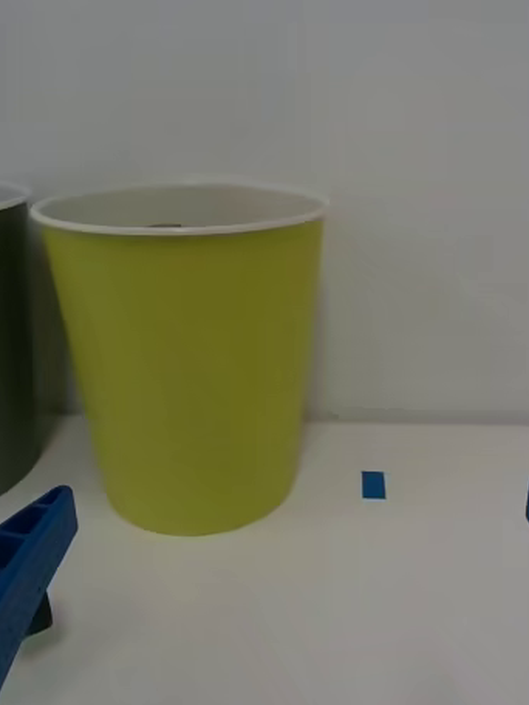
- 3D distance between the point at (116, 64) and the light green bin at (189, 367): 260 mm
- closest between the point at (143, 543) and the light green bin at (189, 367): the light green bin at (189, 367)
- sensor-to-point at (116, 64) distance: 469 mm
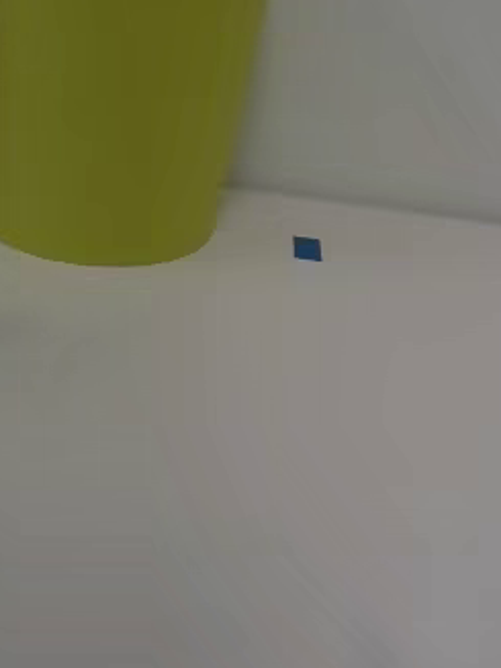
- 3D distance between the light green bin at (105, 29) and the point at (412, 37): 268 mm
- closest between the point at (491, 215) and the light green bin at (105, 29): the light green bin at (105, 29)
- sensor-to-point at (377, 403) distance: 398 mm
